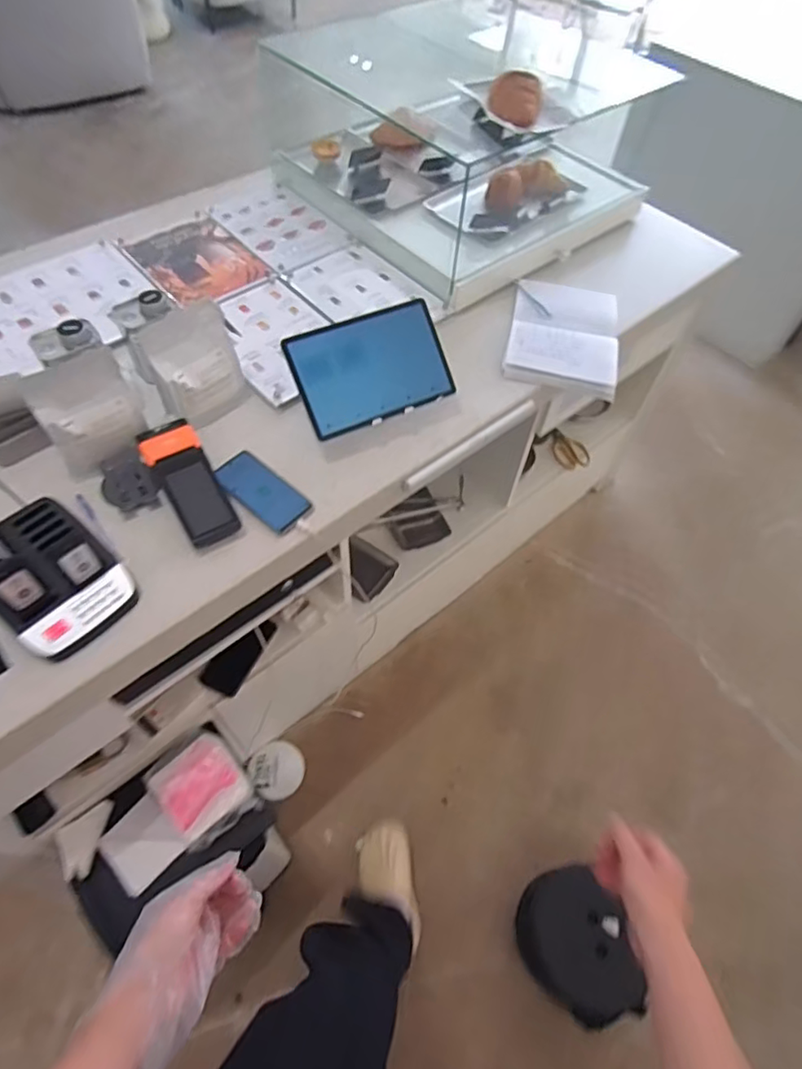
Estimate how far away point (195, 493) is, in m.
0.842
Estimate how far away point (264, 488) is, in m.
0.877
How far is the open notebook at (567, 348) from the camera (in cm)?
111.6
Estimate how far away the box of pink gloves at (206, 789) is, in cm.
98.0
